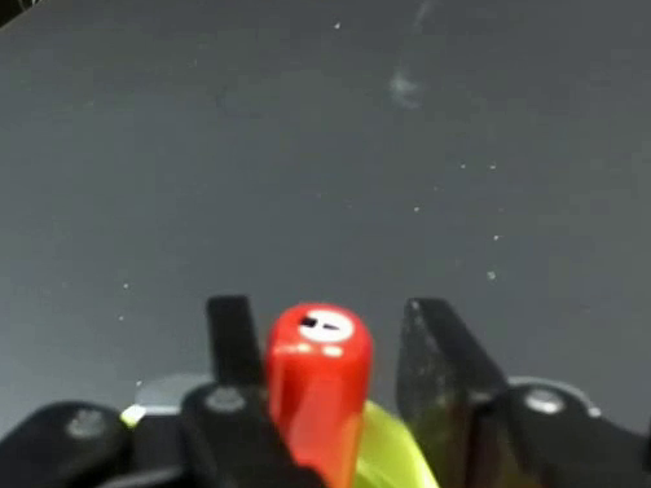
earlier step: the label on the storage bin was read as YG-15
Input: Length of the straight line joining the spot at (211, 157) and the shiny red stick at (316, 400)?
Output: 17.2 centimetres
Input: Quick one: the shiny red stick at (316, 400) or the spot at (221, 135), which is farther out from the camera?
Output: The spot at (221, 135)
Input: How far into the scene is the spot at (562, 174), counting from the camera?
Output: 31.2 centimetres
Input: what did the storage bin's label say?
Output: YG-15
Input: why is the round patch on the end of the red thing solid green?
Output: it's actually white with black marks, not green.
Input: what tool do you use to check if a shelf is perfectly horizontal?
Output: a spirit level
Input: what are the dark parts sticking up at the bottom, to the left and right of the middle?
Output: the gripper's black fingers
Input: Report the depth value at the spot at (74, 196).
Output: 31.0 centimetres
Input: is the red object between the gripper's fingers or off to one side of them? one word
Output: between
